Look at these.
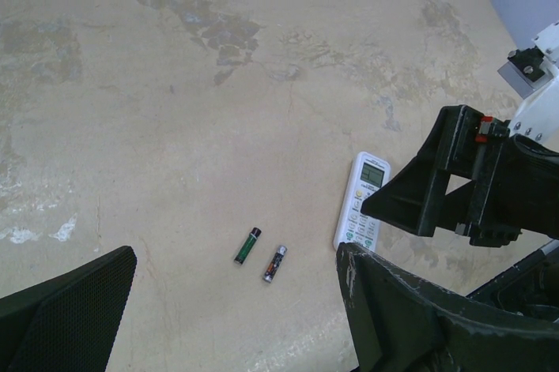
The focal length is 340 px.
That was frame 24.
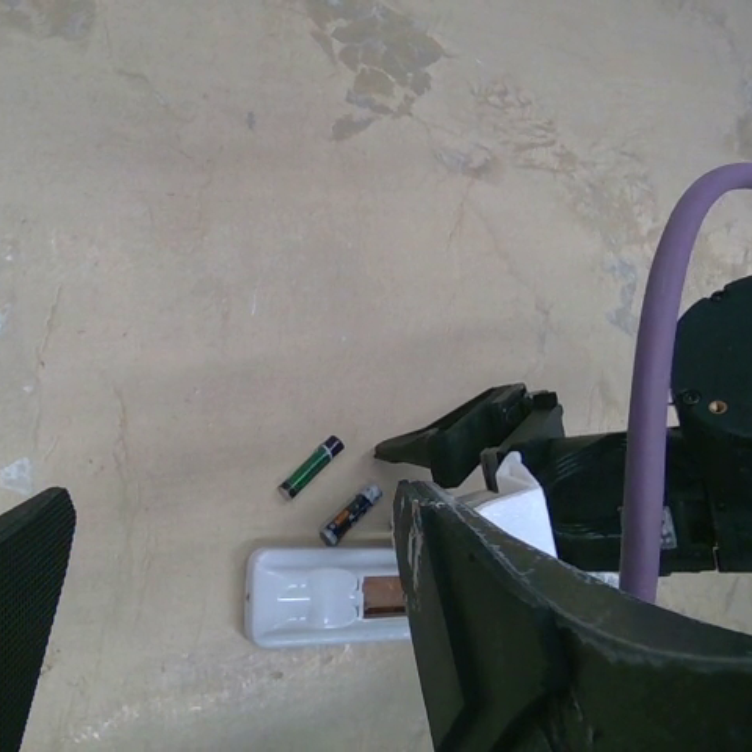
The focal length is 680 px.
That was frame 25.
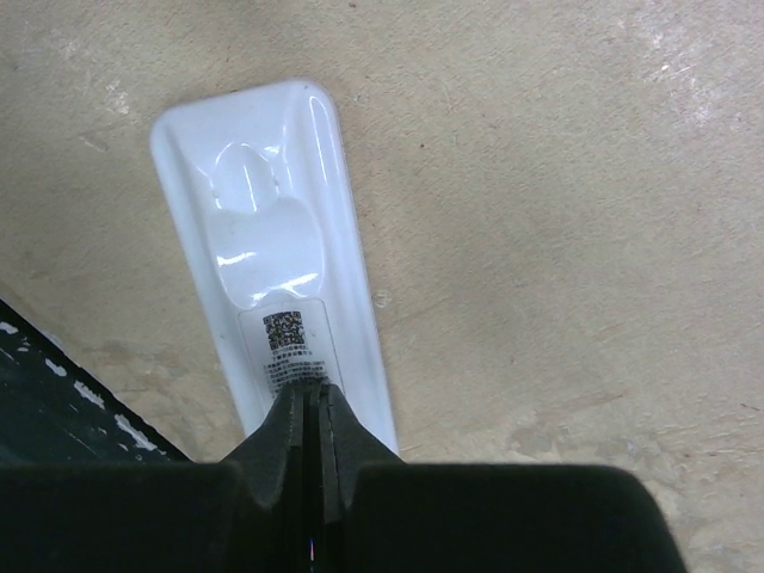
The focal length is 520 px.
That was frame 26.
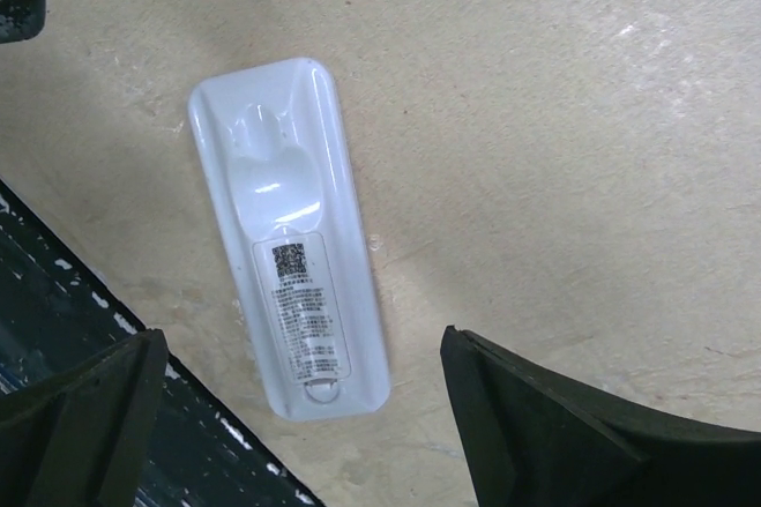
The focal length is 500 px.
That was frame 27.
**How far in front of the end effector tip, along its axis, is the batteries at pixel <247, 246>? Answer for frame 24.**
11.9 cm.

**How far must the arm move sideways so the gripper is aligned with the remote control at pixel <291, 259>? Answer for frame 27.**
Left by 0.4 cm.

